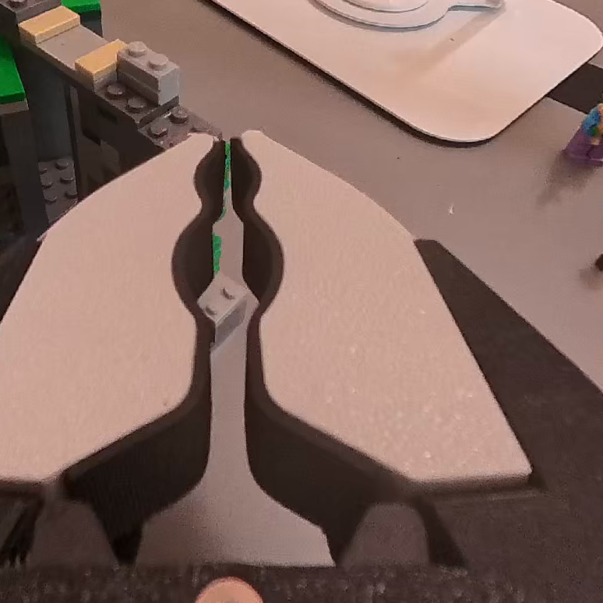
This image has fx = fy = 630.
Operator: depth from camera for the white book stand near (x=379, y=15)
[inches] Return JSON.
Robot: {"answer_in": 12.7}
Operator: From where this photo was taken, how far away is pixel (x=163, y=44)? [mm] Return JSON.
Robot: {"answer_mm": 293}
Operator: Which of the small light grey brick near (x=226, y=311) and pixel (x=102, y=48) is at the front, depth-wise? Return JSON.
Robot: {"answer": "pixel (x=102, y=48)"}
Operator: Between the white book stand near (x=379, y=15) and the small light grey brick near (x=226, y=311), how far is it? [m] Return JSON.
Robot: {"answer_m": 0.212}
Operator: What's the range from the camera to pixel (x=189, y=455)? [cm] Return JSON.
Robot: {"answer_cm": 7.6}
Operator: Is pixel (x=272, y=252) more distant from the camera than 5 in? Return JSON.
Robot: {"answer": false}
